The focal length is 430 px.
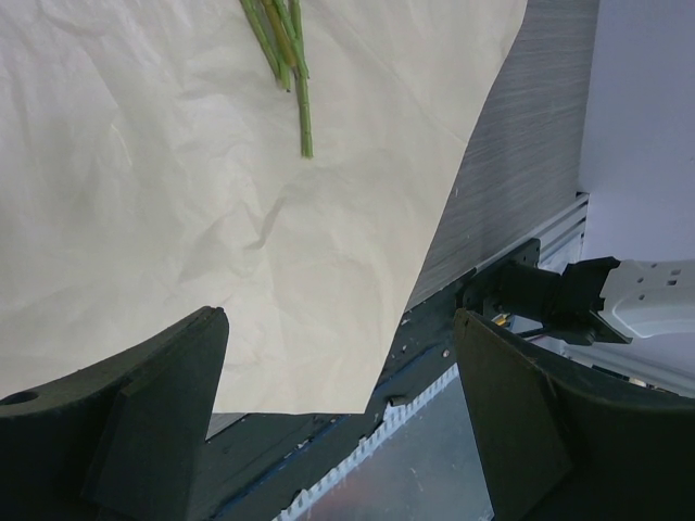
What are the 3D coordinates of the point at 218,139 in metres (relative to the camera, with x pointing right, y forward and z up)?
(-0.072, 0.237, 0.069)

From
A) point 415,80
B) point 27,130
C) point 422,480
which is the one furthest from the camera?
point 422,480

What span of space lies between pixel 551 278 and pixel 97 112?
461 mm

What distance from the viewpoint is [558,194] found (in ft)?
2.053

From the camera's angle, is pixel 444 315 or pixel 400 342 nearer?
pixel 400 342

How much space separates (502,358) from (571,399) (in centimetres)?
3.1

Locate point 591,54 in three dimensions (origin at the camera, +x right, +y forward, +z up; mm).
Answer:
(344, 597, 295)

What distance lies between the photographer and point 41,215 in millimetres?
187

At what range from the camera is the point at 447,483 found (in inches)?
22.19

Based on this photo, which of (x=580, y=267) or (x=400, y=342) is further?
(x=580, y=267)

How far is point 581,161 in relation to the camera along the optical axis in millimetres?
705

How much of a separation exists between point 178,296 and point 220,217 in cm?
5.1

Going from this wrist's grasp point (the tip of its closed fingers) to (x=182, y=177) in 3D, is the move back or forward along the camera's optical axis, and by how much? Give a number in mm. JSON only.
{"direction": "forward", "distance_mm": 78}

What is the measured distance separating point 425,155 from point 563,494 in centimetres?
32.4

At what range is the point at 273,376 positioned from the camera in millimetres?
302

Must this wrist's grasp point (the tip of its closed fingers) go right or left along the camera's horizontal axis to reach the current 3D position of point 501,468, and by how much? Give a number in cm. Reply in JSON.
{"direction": "right", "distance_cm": 4.1}

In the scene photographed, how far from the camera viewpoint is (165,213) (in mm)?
225

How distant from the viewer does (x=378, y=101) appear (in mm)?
317

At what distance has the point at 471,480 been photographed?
623 millimetres

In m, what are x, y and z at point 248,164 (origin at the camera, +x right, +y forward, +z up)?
(-0.060, 0.253, 0.059)

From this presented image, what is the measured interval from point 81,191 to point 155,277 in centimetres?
5.6

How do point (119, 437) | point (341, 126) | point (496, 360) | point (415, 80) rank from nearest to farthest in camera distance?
point (119, 437) < point (496, 360) < point (341, 126) < point (415, 80)

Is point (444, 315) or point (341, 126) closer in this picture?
point (341, 126)

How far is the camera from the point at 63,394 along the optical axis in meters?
0.073

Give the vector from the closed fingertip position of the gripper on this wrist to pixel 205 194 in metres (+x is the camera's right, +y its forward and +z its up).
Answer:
(-0.077, 0.089, 0.056)

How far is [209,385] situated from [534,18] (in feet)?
1.677

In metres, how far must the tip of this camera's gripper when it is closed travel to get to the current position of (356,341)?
0.215
